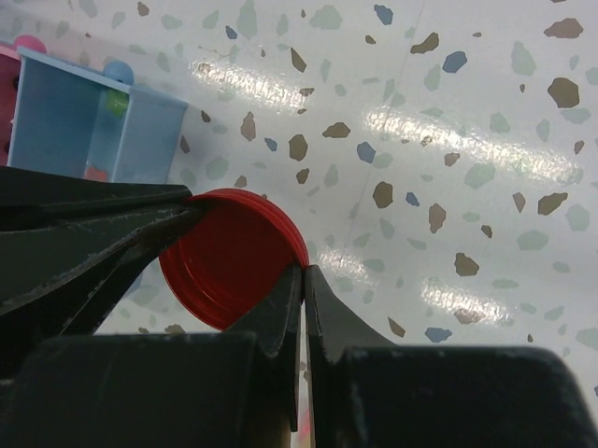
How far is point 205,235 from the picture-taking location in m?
0.158

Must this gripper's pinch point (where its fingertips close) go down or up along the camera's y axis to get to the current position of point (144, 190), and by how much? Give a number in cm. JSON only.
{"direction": "up", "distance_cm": 3.2}

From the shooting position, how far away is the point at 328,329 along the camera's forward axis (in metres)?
0.083

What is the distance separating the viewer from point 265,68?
26.5 centimetres

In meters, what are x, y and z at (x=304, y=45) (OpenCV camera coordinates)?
(-0.002, -0.130, 0.258)

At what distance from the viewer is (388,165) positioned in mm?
261

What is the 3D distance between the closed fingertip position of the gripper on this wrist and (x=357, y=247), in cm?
13.3

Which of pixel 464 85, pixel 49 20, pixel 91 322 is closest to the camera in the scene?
pixel 91 322

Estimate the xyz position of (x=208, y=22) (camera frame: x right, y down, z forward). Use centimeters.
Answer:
(-7.2, -15.2, 26.7)

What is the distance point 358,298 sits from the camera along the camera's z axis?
28.3cm

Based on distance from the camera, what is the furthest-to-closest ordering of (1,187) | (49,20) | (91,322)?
1. (49,20)
2. (91,322)
3. (1,187)

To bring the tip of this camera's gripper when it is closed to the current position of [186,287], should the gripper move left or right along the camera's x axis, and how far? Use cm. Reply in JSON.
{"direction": "left", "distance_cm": 5.1}

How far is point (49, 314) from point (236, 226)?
0.230ft

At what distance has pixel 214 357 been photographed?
0.033 metres

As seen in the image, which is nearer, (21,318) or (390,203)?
(21,318)

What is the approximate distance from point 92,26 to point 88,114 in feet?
0.232

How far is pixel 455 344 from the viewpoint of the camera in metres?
0.034

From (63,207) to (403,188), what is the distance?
8.38 inches

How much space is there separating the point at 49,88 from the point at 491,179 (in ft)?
0.992

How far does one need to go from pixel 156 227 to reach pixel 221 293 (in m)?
0.050

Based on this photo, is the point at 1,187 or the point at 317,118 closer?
the point at 1,187

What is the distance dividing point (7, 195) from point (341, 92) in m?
0.215

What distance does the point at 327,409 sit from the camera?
56mm

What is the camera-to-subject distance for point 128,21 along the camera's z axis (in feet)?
0.915

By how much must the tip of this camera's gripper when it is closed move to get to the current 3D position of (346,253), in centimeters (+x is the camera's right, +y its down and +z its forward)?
(3.1, 0.0, 12.9)

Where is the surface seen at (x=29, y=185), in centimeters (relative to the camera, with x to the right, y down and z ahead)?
(-7.3, -1.2, 9.5)

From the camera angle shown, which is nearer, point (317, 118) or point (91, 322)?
point (91, 322)
